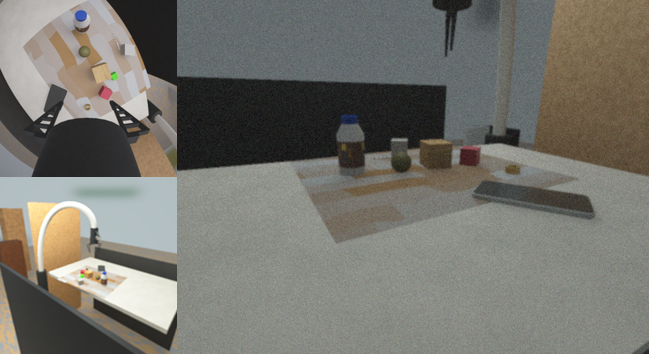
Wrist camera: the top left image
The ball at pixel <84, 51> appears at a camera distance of 26 centimetres.
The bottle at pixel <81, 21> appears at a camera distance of 19 centimetres.
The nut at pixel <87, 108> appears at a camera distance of 37 centimetres.
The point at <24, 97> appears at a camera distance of 35 centimetres.
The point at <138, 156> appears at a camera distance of 37 centimetres.
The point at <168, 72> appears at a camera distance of 49 centimetres.
